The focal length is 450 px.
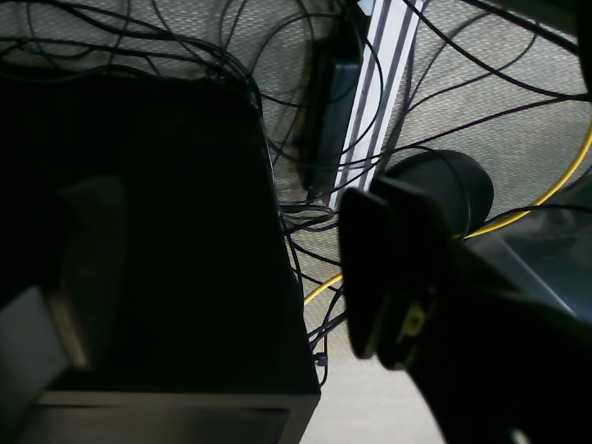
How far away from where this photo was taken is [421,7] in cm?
59.8

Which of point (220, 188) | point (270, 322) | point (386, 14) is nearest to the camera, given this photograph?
point (270, 322)

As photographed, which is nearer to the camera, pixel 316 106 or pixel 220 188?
pixel 220 188

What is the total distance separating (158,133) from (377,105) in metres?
0.33

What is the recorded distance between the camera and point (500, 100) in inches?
27.93

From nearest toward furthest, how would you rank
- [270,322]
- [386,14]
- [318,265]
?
[270,322] < [386,14] < [318,265]

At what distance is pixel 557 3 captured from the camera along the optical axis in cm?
29.1

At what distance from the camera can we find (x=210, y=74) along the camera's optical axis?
23.47 inches

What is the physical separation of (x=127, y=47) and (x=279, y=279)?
41.9cm

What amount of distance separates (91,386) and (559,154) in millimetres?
798

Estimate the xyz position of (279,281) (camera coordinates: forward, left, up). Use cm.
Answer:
(31.3, 1.3, -4.2)

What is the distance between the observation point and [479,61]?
2.174 ft

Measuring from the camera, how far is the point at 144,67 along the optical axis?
0.58 meters

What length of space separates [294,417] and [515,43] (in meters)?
0.62

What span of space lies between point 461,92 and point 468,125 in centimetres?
5.9

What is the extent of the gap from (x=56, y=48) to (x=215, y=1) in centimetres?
21.5

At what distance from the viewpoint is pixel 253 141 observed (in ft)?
1.58

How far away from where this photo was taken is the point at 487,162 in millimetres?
768

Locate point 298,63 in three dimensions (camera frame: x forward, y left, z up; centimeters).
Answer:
(60.3, 0.0, 21.1)

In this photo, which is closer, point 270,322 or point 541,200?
point 270,322

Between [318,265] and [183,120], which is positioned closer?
[183,120]

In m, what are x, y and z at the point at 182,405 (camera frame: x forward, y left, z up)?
(0.236, 0.063, -0.101)

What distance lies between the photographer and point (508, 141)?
0.75 m
